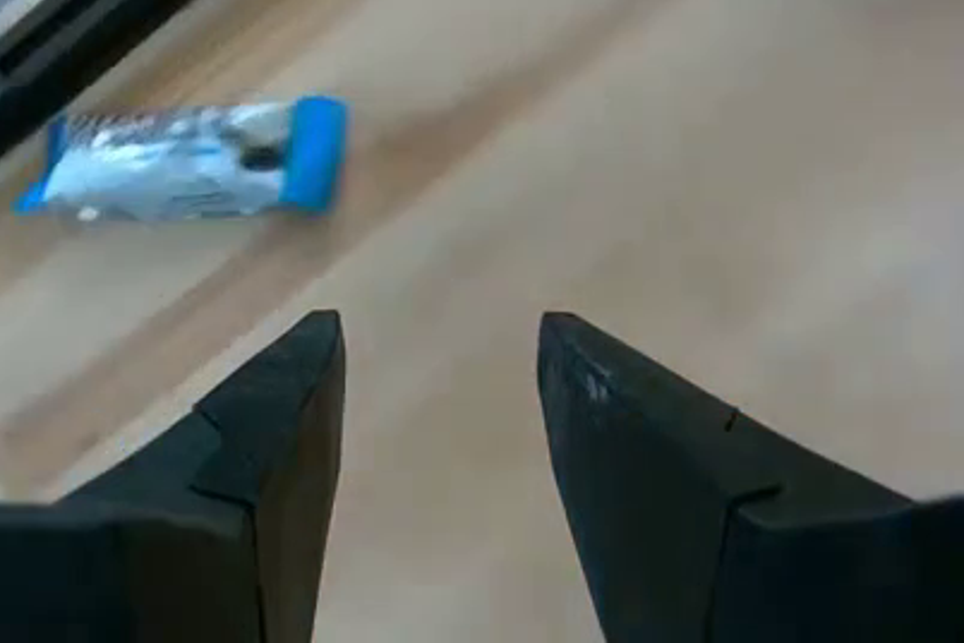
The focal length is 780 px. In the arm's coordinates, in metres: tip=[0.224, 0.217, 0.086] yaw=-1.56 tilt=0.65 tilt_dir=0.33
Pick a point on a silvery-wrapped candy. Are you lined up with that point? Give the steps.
Silvery-wrapped candy: at (200, 161)
Spot straight below the gripper: (506, 388)
Error right in the image ≈ -0.080 m
Error up in the image ≈ 0.062 m
Image right, in the arm's axes = (cos(yaw), sin(yaw)) = (cos(-1.56), sin(-1.56)) = (0.011, -1.000)
Image up, in the arm's axes = (-sin(yaw), cos(yaw)) = (1.000, 0.011)
Move = error right × image right + error up × image up = -0.080 × (0.011, -1.000) + 0.062 × (1.000, 0.011) = (0.061, 0.081) m
Target = tip + move = (0.224, 0.217) + (0.061, 0.081) = (0.285, 0.298) m
Distance to move = √(0.061² + 0.081²) = 0.101 m
Lined up (within 0.02 m)? 0.101 ≥ 0.02, so no
